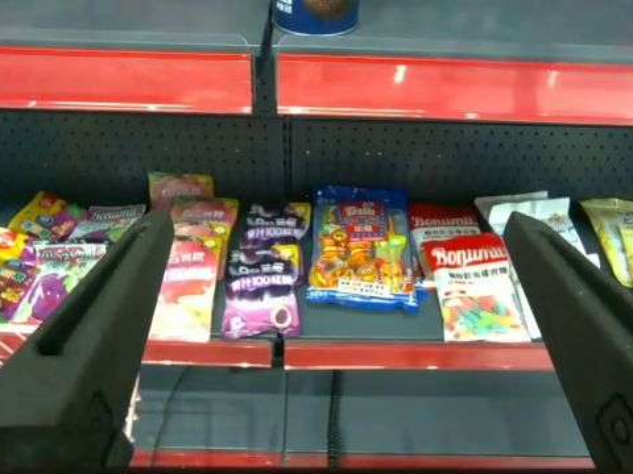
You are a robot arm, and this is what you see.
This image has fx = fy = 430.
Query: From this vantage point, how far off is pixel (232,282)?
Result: 64.5 cm.
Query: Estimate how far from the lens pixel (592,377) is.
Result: 8.8 cm.
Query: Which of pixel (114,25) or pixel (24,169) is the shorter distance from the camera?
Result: Pixel (114,25).
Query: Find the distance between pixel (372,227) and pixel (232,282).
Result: 24.0 cm.
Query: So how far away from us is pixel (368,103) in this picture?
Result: 30.7 cm.
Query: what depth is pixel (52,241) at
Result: 69.5 cm.
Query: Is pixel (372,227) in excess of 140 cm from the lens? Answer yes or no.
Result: No.
